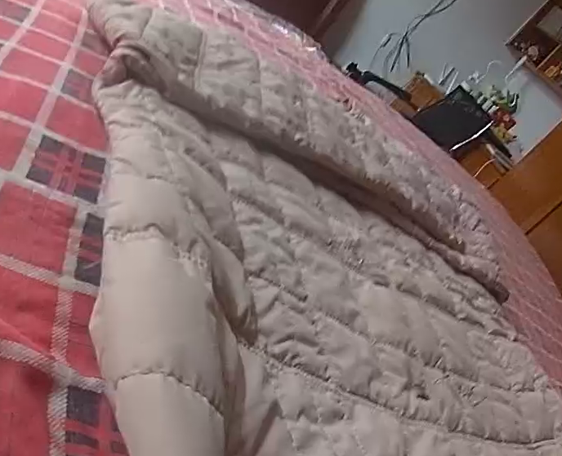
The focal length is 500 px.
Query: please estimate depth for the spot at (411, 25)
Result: about 293.9 centimeters
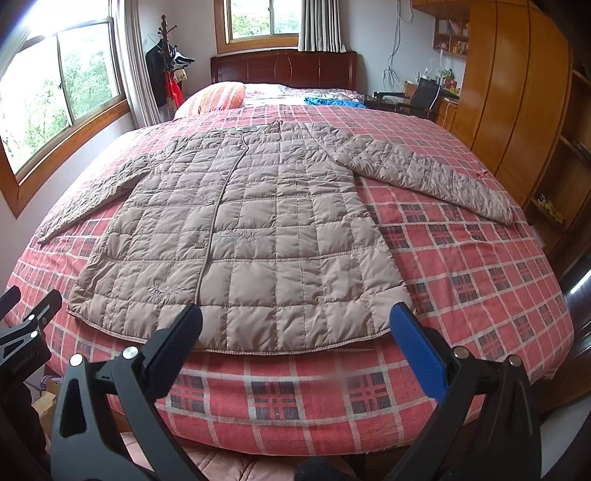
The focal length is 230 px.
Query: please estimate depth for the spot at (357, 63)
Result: about 204.4 centimeters
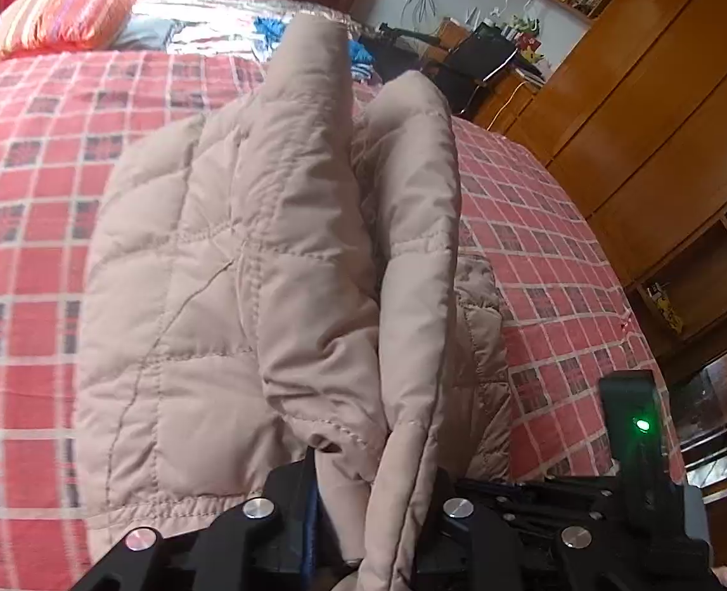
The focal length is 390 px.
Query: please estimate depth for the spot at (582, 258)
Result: about 55.9 centimeters
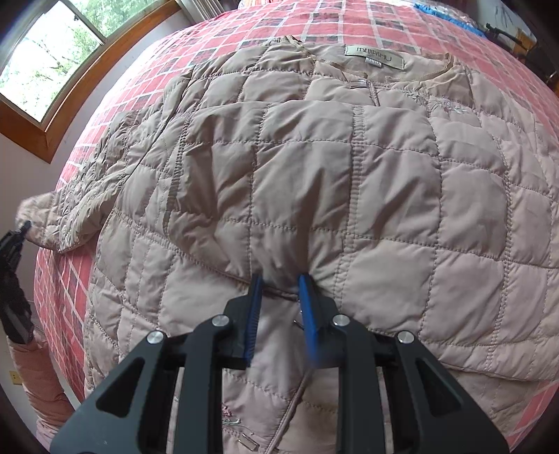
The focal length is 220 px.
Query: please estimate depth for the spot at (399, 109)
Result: about 10.9 centimeters
